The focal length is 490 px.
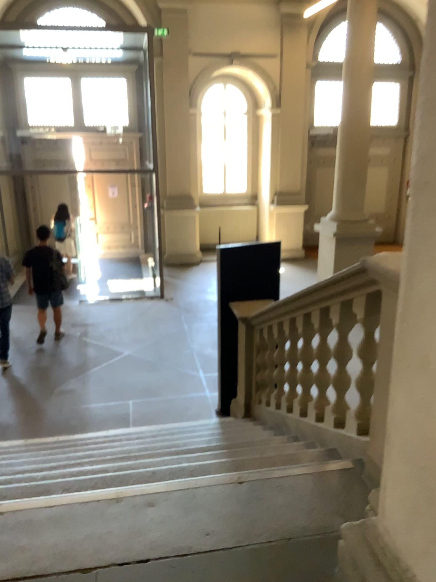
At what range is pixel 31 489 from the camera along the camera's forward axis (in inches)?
95.3

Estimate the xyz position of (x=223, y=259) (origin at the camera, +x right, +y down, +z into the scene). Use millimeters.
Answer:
(56, -309, 4935)

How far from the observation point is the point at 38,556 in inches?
72.8

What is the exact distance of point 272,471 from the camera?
7.70 feet

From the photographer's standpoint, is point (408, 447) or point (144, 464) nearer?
point (408, 447)

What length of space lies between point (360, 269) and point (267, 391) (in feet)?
7.21

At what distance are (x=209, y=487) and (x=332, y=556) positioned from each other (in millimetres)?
613

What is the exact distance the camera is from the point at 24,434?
434 centimetres

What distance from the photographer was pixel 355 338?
2611 millimetres

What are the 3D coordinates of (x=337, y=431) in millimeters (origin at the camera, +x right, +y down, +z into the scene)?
(673, 794, 2808)

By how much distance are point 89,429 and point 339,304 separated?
2.82 metres

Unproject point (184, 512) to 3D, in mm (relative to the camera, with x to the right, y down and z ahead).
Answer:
(-140, 920, 2064)

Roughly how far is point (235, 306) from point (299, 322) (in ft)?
4.42

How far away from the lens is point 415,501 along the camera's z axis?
54.8 inches

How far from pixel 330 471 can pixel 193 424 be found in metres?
1.82

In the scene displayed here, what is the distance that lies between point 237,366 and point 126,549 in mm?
3043

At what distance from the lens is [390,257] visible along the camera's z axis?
6.36ft

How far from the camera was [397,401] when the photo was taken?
4.77ft

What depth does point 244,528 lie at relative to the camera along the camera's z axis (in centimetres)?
197
